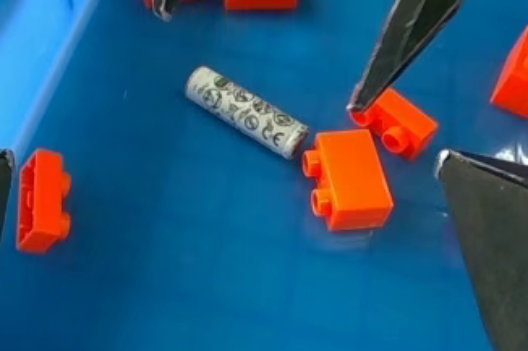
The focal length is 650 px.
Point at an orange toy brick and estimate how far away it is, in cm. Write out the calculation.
Pixel: (353, 199)
Endpoints: (336, 131), (357, 228)
Size in the image = √((357 − 336)² + (228 − 131)²) = 99 px
Physical size ≈ 3.2 cm
Distance = focal length × physical size / size in the image = 650 × 3.2 / 99 = 21.0 cm
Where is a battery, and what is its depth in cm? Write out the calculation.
Pixel: (227, 99)
Endpoints: (189, 77), (301, 145)
Size in the image = √((301 − 189)² + (145 − 77)²) = 131 px
Physical size ≈ 4.7 cm
Distance = focal length × physical size / size in the image = 650 × 4.7 / 131 = 23.3 cm
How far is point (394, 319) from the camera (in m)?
0.189
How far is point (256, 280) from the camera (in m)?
0.196
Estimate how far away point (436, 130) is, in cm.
21.4
